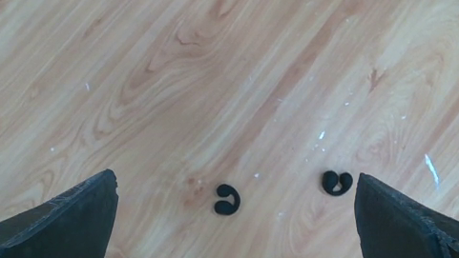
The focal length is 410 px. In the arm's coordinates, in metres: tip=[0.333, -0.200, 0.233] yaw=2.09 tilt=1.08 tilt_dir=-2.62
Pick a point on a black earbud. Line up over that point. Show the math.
Black earbud: pixel (226, 208)
Going straight down, the gripper lands at: (235, 200)
Offset right in the image ≈ -0.008 m
Offset up in the image ≈ -0.007 m
Image right, in the arm's axes = (cos(yaw), sin(yaw)) = (cos(2.09), sin(2.09)) = (-0.496, 0.868)
Image up, in the arm's axes = (-sin(yaw), cos(yaw)) = (-0.868, -0.496)
Move = offset right × image right + offset up × image up = -0.008 × (-0.496, 0.868) + (-0.007) × (-0.868, -0.496) = (0.010, -0.003) m
Goal = tip + move = (0.333, -0.200) + (0.010, -0.003) = (0.343, -0.203) m
Length of the move = √(0.010² + (-0.003)²) = 0.010 m
Lined up before the move (within 0.02 m)? 0.010 < 0.02, so yes
